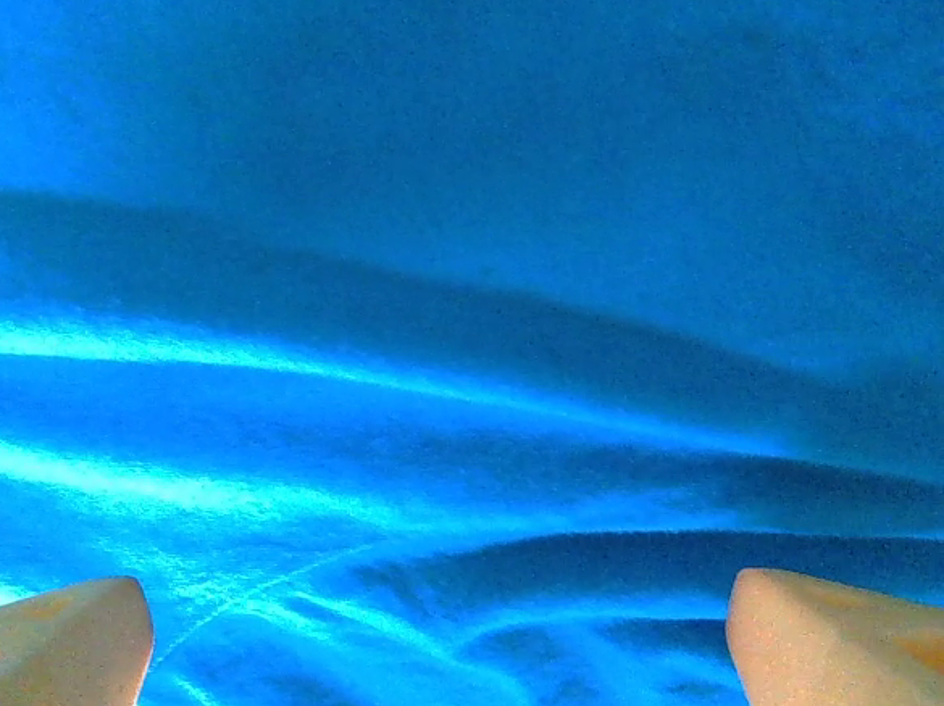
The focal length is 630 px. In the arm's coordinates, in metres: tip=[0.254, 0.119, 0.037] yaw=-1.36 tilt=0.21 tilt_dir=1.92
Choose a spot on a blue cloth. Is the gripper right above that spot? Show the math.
Blue cloth: at (425, 324)
Spot straight below the gripper: (463, 509)
Gap right in the image ≈ -0.006 m
Gap up in the image ≈ 0.036 m
Image right, in the arm's axes = (cos(yaw), sin(yaw)) = (cos(-1.36), sin(-1.36)) = (0.209, -0.978)
Image up, in the arm's axes = (-sin(yaw), cos(yaw)) = (0.978, 0.209)
Move = gap right × image right + gap up × image up = -0.006 × (0.209, -0.978) + 0.036 × (0.978, 0.209) = (0.034, 0.013) m
Goal = tip + move = (0.254, 0.119) + (0.034, 0.013) = (0.288, 0.132) m
Length of the move = √(0.034² + 0.013²) = 0.036 m
Lined up (within 0.02 m)? 0.036 ≥ 0.02, so no
